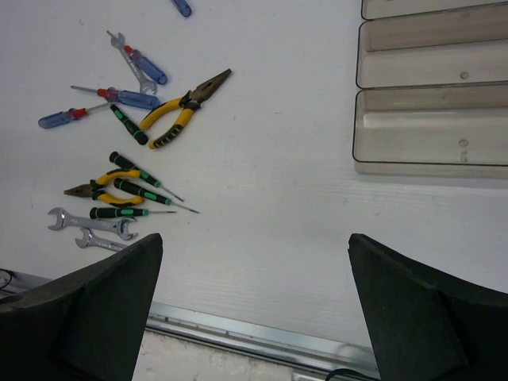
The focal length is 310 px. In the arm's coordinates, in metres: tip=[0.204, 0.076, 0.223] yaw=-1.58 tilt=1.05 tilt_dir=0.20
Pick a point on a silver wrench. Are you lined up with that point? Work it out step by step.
Silver wrench: pixel (147, 85)
Spot straight below the gripper: (323, 245)
Offset right in the picture ≈ -0.261 m
Offset up in the picture ≈ 0.250 m
Picture right, in the arm's axes = (cos(yaw), sin(yaw)) = (cos(-1.58), sin(-1.58)) = (-0.009, -1.000)
Picture up, in the arm's axes = (-sin(yaw), cos(yaw)) = (1.000, -0.009)
Move = offset right × picture right + offset up × picture up = -0.261 × (-0.009, -1.000) + 0.250 × (1.000, -0.009) = (0.252, 0.259) m
Goal = tip + move = (0.204, 0.076) + (0.252, 0.259) = (0.456, 0.335) m
Distance to move = √(0.252² + 0.259²) = 0.361 m
Lined up (within 0.02 m)? 0.361 ≥ 0.02, so no
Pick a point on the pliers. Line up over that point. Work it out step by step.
Pliers: pixel (191, 101)
Spot straight below the gripper: (323, 245)
Offset right in the picture ≈ -0.175 m
Offset up in the picture ≈ 0.204 m
Picture right, in the arm's axes = (cos(yaw), sin(yaw)) = (cos(-1.58), sin(-1.58)) = (-0.009, -1.000)
Picture up, in the arm's axes = (-sin(yaw), cos(yaw)) = (1.000, -0.009)
Move = offset right × picture right + offset up × picture up = -0.175 × (-0.009, -1.000) + 0.204 × (1.000, -0.009) = (0.206, 0.173) m
Goal = tip + move = (0.204, 0.076) + (0.206, 0.173) = (0.410, 0.249) m
Distance to move = √(0.206² + 0.173²) = 0.269 m
Lined up before the move (within 0.02 m)? 0.269 ≥ 0.02, so no
